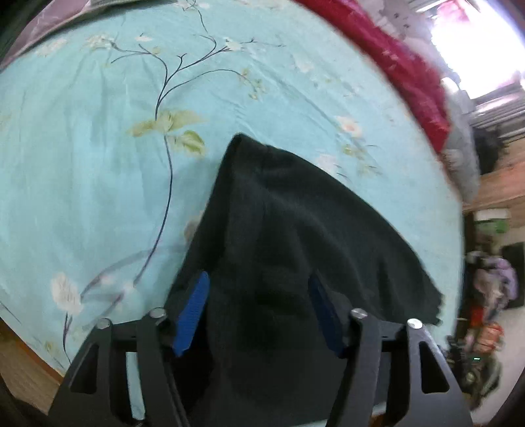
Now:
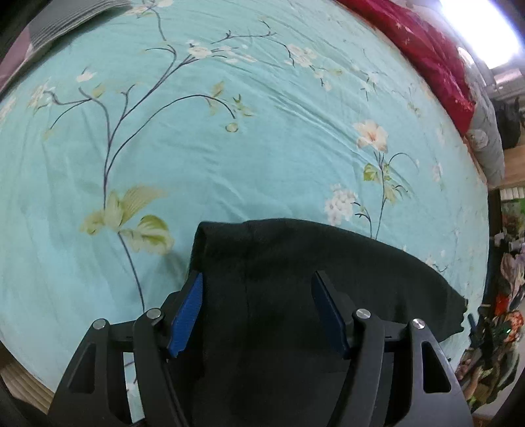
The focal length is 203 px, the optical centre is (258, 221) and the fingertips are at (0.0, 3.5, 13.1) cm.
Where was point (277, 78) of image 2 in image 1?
[284, 75]
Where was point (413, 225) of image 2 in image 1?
[384, 199]
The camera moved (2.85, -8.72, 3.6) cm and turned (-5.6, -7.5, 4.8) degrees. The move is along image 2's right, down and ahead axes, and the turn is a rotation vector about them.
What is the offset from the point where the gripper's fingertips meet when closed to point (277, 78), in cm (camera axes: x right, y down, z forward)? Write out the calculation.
In image 1: (284, 75)
Lens distortion: too large to triangulate
Depth ≈ 17.2 cm
Right of the camera ≈ 1.9 cm
Down from the camera ≈ -14.7 cm
Offset = (right, down, depth) − fingertips = (1.9, -14.7, 17.2) − (0.0, 3.5, 13.1) = (1.9, -18.2, 4.1) cm
If I closed now, would that point be between the fingertips? no
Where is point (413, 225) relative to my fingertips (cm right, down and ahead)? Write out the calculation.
In image 1: (384, 199)
Lens distortion: too large to triangulate
Depth ≈ 22.7 cm
Right of the camera ≈ 21.9 cm
Down from the camera ≈ 0.6 cm
Offset = (right, down, depth) − fingertips = (21.9, 0.6, 22.7) − (0.0, 3.5, 13.1) = (21.9, -2.9, 9.6) cm
If I closed now, would that point be between the fingertips? no
